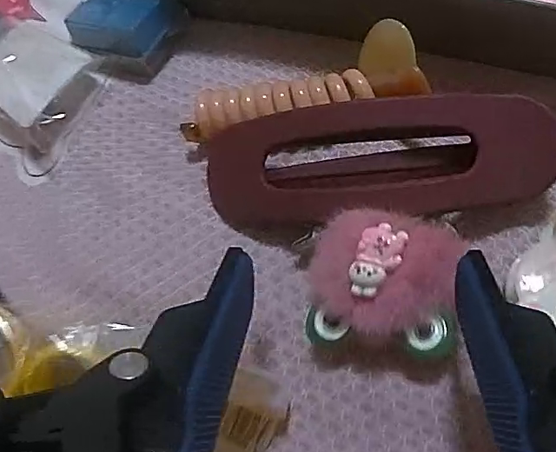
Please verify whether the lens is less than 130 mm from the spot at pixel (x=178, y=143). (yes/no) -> No
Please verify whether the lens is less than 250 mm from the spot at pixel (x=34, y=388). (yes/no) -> Yes
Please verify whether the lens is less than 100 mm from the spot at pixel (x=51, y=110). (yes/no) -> No
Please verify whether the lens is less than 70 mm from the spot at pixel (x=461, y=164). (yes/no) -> No
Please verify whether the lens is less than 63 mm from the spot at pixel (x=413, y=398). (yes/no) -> No
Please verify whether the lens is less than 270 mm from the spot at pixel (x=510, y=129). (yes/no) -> Yes
